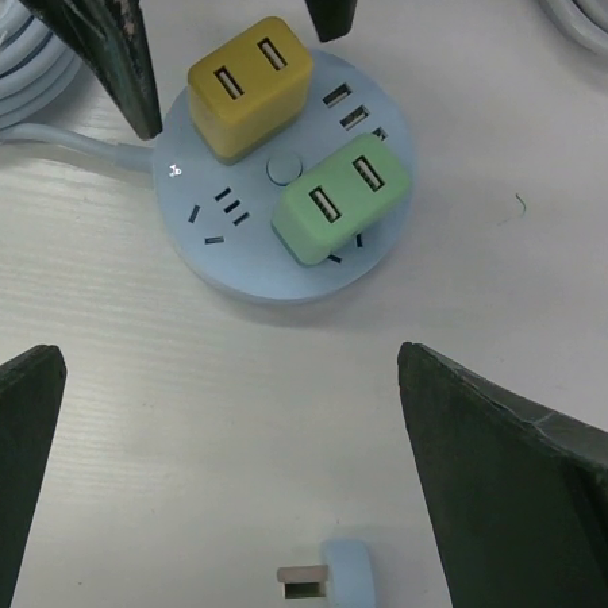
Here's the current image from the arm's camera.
Edge to edge, how wide is the yellow plug?
a: 0.02 m
b: 0.05 m
Answer:
b: 0.05 m
Distance of the yellow plug from the lens?
a: 0.35 m
b: 0.20 m
c: 0.63 m
Answer:
b: 0.20 m
